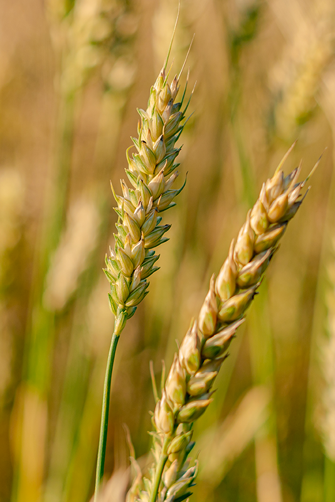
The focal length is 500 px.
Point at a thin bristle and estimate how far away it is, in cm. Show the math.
Position in the image: (285, 157)
Opposite edges: (275, 174), (297, 139)
Size in the image = √((297 - 275)² + (174 - 139)²) = 41 px
Actual size ≈ 1.2 cm
Depth = focal length × actual size / size in the image = 500 × 1.2 / 41 = 14.6 cm
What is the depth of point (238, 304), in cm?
14.6
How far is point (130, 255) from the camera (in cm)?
15.4
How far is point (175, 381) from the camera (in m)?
0.150
